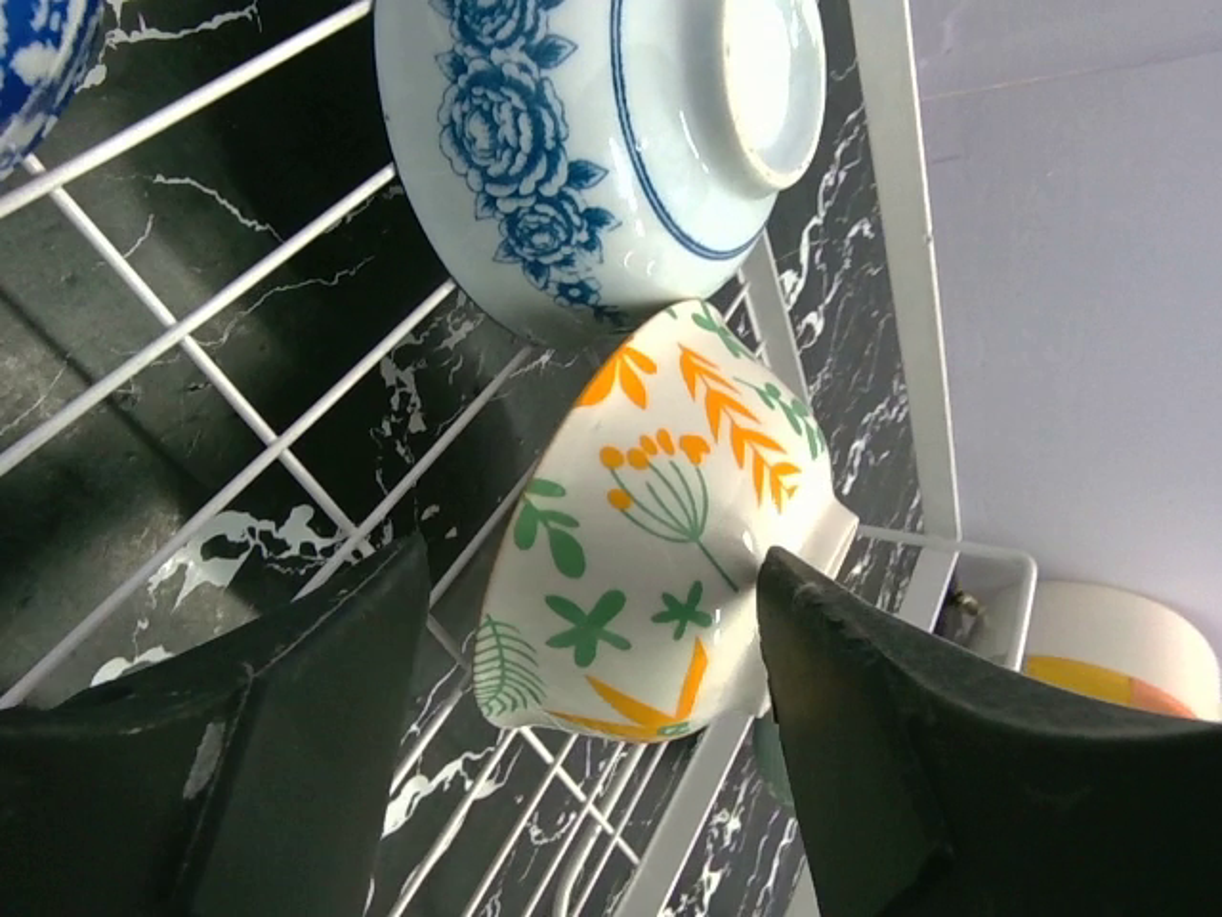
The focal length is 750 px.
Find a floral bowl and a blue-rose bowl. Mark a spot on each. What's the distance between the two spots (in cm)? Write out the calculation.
Floral bowl: pixel (669, 480), depth ~ 14.4 cm
Blue-rose bowl: pixel (575, 155), depth ~ 13.9 cm
Offset across the image ~ 6.3 cm
Depth offset = 14.4 - 13.9 = 0.5 cm
Straight-line distance = sqrt(offset across the image**2 + depth offset**2) = sqrt(6.3**2 + 0.5**2) = 6.3 cm
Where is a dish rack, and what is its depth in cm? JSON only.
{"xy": [896, 191], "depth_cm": 22.5}
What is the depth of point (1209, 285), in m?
0.51
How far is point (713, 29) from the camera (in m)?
0.14
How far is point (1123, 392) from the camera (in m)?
0.60
